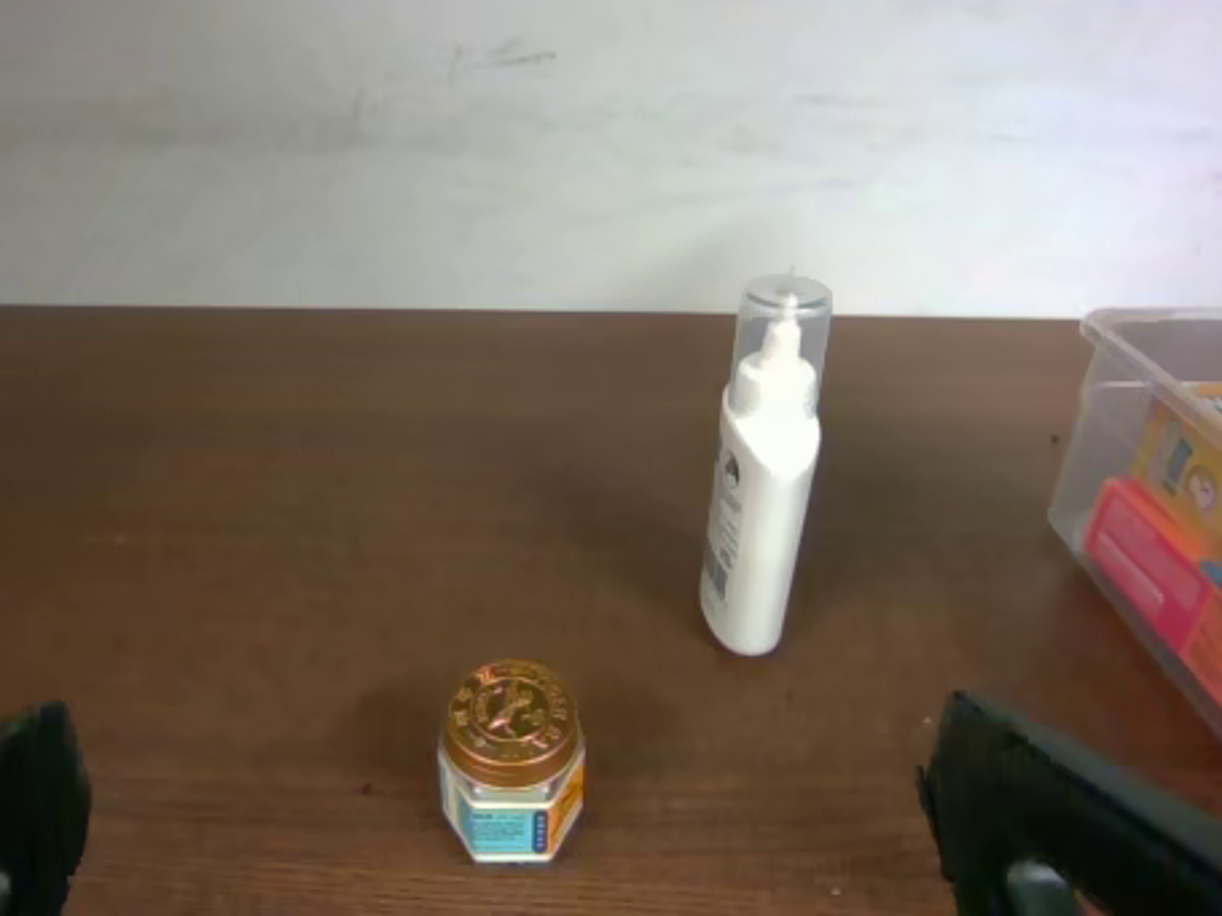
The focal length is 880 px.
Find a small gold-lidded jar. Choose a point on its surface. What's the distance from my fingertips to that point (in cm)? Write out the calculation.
Where the fingertips would meet: at (512, 743), depth ≈ 9.5 cm
Small gold-lidded jar: at (508, 756), depth ≈ 24.7 cm
Forward = object depth − fingertip depth = 24.7 − 9.5 = 15.2 cm
Right of the fingertips ≈ -0.2 cm
Down from the fingertips ≈ 5.7 cm
Distance = √(forward² + right² + down²) = √(15.2² + (-0.2)² + 5.7²) = 16.2 cm
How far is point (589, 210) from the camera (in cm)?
59.9
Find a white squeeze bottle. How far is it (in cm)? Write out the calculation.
Location: (772, 436)
Edges: (717, 470), (810, 482)
Span in pixels = √((810 − 717)² + (482 − 470)²) = 94 px
Physical span ≈ 3.2 cm
Depth = focal length × physical span ÷ span in pixels = 880 × 3.2 ÷ 94 = 30.0 cm
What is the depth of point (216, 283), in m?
0.645
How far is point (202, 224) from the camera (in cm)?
62.3
